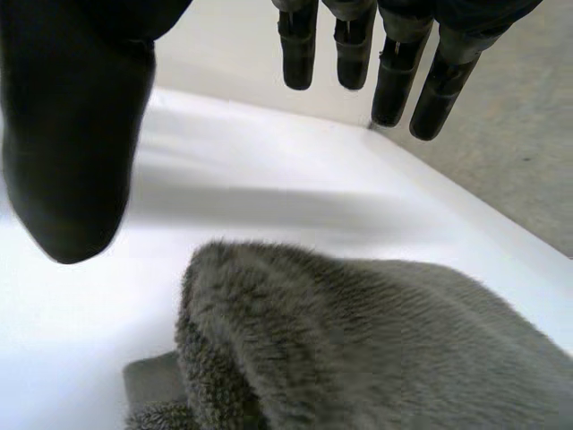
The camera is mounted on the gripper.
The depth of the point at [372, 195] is 52.1 cm.
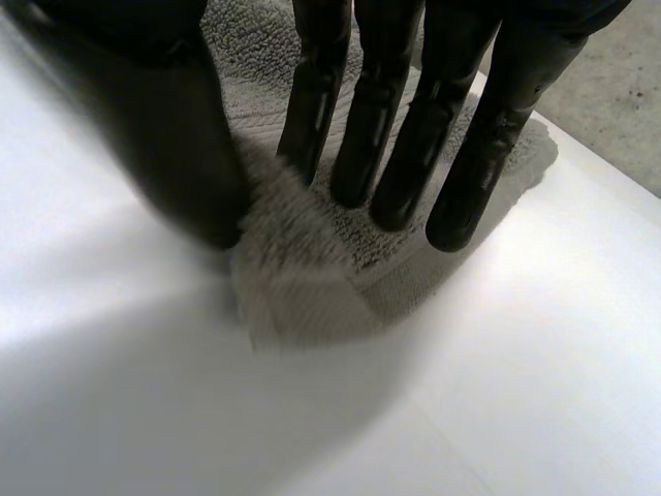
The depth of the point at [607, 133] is 51.4 cm.
